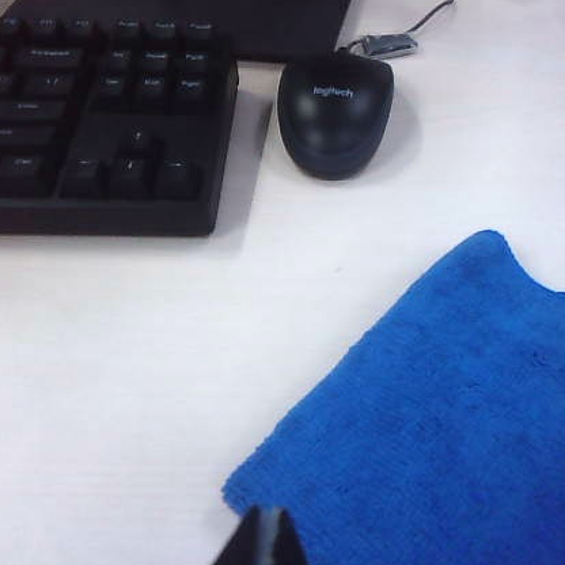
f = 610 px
1. Edge to edge, how wide is the mouse? Tell me briefly.
Around 2.3 in across.
2. Does the mouse or the rag sit farther from the camera? Answer in a sentence.
The mouse is further away.
